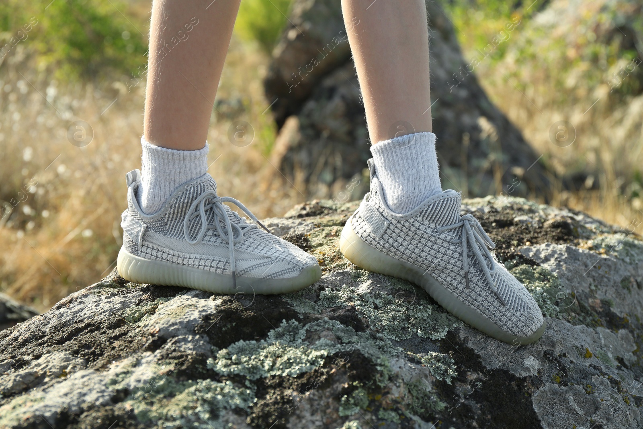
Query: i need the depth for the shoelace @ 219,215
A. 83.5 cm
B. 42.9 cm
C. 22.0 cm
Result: A
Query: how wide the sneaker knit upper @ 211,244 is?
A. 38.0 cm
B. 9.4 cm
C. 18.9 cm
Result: B
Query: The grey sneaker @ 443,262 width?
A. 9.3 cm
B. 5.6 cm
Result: A
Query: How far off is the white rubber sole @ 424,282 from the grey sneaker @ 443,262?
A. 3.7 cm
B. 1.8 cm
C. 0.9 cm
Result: A
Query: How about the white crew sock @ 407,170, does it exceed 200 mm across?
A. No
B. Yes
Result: A
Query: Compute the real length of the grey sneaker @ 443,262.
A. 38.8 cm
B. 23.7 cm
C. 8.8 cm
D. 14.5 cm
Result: B
